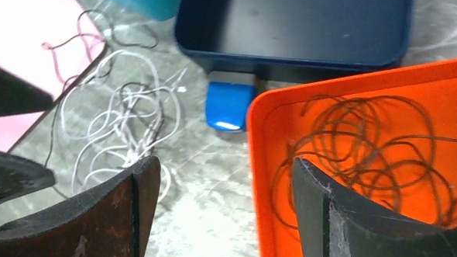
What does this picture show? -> A close view of a mottled grey surface with an orange tray holding dark strands, a dark blue tray, a small blue block and a tangle of white cord, with dark gripper fingers at the bottom edge.
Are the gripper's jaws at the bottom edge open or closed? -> Open
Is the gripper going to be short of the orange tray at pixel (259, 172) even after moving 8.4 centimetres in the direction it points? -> no
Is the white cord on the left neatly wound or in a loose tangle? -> The white cord is lying in a loose tangle.
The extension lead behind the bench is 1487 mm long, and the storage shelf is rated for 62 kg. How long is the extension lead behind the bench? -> 1487 mm
